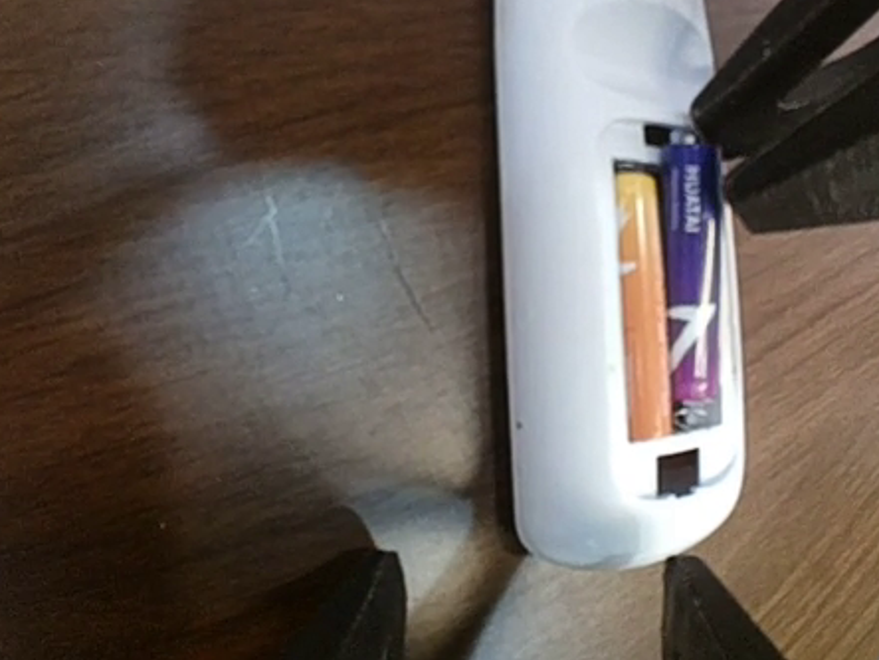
Prompt: If a pan meant to centre the orange-red battery at (642, 288) went the wrong way, which edge of the view would the orange-red battery at (642, 288) drift toward, left or right?
Response: right

Prompt: To push the orange-red battery at (642, 288) off the nearer of the photo's left and right edges, which side of it do I poke, right or left?
Response: left

